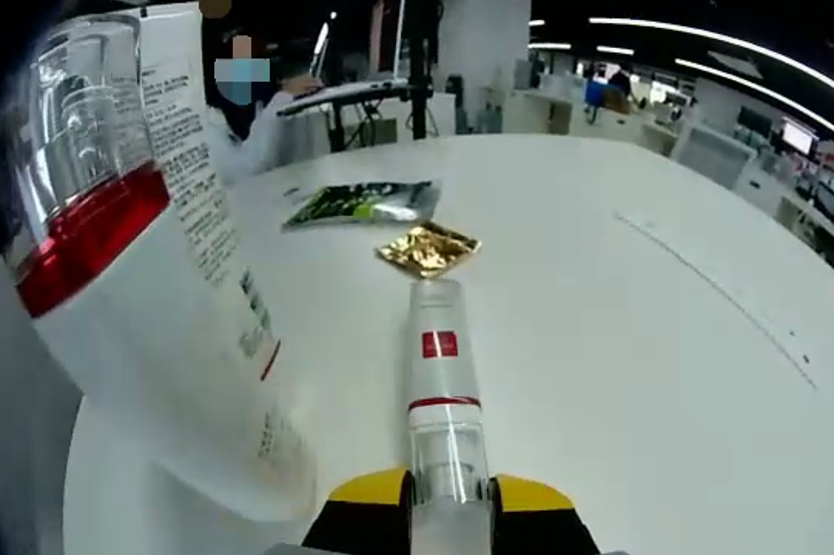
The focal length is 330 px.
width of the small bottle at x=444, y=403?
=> It measures about 0.027 metres.
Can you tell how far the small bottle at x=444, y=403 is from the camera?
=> Maybe 0.120 metres.
